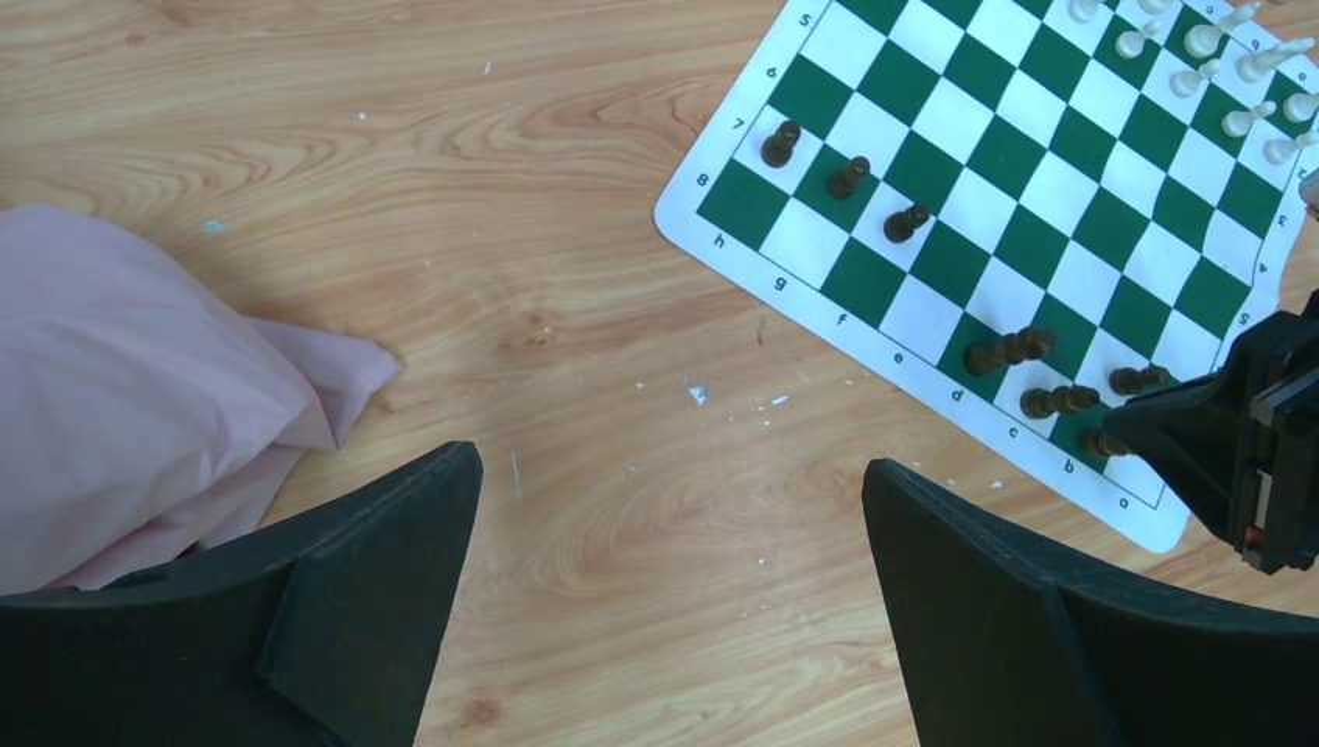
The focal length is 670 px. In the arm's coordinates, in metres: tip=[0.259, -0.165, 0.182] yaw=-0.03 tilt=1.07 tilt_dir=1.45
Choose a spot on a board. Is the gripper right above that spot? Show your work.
Board: at (1111, 234)
Spot straight below the gripper: (609, 485)
Error right in the picture ≈ 0.283 m
Error up in the picture ≈ 0.150 m
Picture right, in the arm's axes = (cos(yaw), sin(yaw)) = (cos(-0.03), sin(-0.03)) = (1.000, -0.030)
Picture up, in the arm's axes = (-sin(yaw), cos(yaw)) = (0.030, 1.000)
Move = error right × picture right + error up × picture up = 0.283 × (1.000, -0.030) + 0.150 × (0.030, 1.000) = (0.287, 0.142) m
New position = tip + move = (0.259, -0.165) + (0.287, 0.142) = (0.546, -0.023) m
Length of the move = √(0.287² + 0.142²) = 0.320 m
Lined up (within 0.02 m)? 0.320 ≥ 0.02, so no
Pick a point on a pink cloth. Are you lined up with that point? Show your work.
Pink cloth: at (171, 397)
Spot straight below the gripper: (609, 485)
Error right in the picture ≈ -0.140 m
Error up in the picture ≈ 0.020 m
Picture right, in the arm's axes = (cos(yaw), sin(yaw)) = (cos(-0.03), sin(-0.03)) = (1.000, -0.030)
Picture up, in the arm's axes = (-sin(yaw), cos(yaw)) = (0.030, 1.000)
Move = error right × picture right + error up × picture up = -0.140 × (1.000, -0.030) + 0.020 × (0.030, 1.000) = (-0.139, 0.024) m
New position = tip + move = (0.259, -0.165) + (-0.139, 0.024) = (0.120, -0.141) m
Length of the move = √((-0.139)² + 0.024²) = 0.141 m
Lined up (within 0.02 m)? 0.141 ≥ 0.02, so no
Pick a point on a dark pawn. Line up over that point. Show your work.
Dark pawn: at (1024, 346)
Spot straight below the gripper: (609, 485)
Error right in the picture ≈ 0.189 m
Error up in the picture ≈ 0.068 m
Picture right, in the arm's axes = (cos(yaw), sin(yaw)) = (cos(-0.03), sin(-0.03)) = (1.000, -0.030)
Picture up, in the arm's axes = (-sin(yaw), cos(yaw)) = (0.030, 1.000)
Move = error right × picture right + error up × picture up = 0.189 × (1.000, -0.030) + 0.068 × (0.030, 1.000) = (0.191, 0.062) m
New position = tip + move = (0.259, -0.165) + (0.191, 0.062) = (0.450, -0.103) m
Length of the move = √(0.191² + 0.062²) = 0.201 m
Lined up already (within 0.02 m)? 0.201 ≥ 0.02, so no
